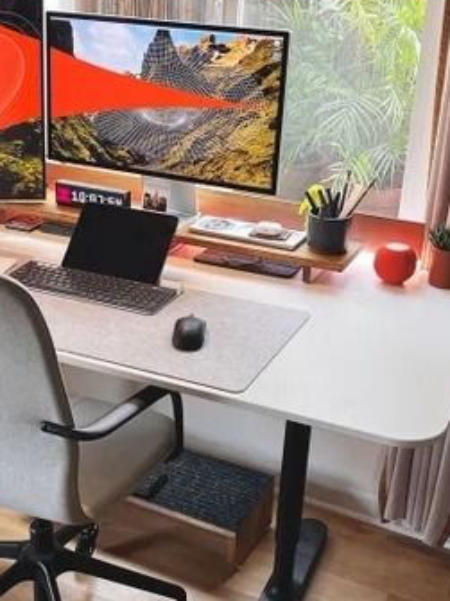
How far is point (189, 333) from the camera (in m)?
1.80
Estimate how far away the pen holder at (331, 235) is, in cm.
215.0
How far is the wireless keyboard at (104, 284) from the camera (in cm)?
207.8
